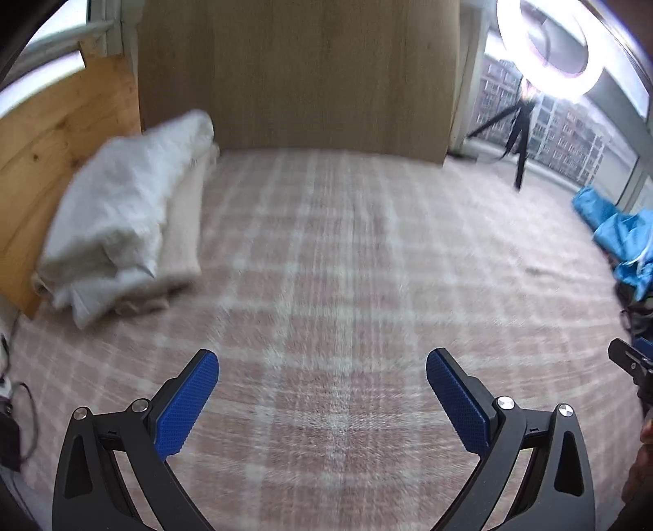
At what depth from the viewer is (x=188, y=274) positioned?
0.171 meters

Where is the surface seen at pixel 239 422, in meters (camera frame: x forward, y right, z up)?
(0.123, -0.051, -0.087)

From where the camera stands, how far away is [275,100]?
310mm

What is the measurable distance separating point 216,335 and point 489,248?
11.02 inches

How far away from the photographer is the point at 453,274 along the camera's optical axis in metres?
0.209

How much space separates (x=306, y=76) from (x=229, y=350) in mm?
366

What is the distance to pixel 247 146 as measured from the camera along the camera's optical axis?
35.8 cm

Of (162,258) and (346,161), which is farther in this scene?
(346,161)

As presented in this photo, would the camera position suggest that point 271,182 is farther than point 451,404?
Yes

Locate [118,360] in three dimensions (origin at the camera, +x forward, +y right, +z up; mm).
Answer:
(135, -159, -66)

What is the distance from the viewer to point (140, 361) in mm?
137

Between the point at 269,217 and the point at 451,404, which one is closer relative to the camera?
the point at 451,404

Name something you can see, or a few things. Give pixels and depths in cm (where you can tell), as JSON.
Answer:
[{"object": "bright white ring light", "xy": [549, 45]}, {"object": "plain wooden panel", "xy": [298, 74], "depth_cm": 27.9}]

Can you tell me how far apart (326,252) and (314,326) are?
2.85 inches

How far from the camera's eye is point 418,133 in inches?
13.12

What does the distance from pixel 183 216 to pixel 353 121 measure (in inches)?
11.28

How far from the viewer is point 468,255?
0.226 metres

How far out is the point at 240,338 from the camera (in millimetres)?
158
